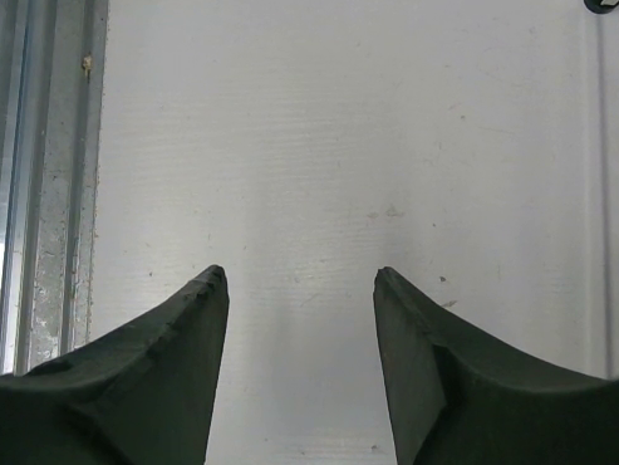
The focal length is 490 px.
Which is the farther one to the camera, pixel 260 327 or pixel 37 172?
pixel 37 172

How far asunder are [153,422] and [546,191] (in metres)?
0.308

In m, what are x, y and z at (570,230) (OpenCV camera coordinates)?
(0.169, -0.001, 0.315)

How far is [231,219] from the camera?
12.85 inches

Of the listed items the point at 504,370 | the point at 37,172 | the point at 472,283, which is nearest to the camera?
the point at 504,370

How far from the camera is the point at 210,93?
34.0cm

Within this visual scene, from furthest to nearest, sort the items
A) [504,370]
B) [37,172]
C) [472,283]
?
[37,172], [472,283], [504,370]

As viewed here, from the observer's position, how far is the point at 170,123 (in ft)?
1.110

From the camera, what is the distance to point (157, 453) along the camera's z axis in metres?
0.079

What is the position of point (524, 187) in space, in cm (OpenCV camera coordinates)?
(14.1, -2.9, 32.1)

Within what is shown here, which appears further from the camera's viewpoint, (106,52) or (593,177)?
(106,52)

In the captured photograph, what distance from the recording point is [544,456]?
2.07 inches

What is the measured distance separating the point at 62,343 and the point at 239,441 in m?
0.134

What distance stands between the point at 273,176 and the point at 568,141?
199mm

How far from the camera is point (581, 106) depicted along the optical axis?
12.88 inches

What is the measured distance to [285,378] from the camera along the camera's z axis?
310 millimetres

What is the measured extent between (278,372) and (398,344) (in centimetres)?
21.2

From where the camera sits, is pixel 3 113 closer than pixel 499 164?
No

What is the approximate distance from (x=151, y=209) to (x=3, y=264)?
110 mm

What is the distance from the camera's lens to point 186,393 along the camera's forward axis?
0.096 meters

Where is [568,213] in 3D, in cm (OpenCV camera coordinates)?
(16.8, -1.3, 31.7)

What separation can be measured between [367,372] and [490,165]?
0.517ft

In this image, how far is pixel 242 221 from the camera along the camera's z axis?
0.326 meters
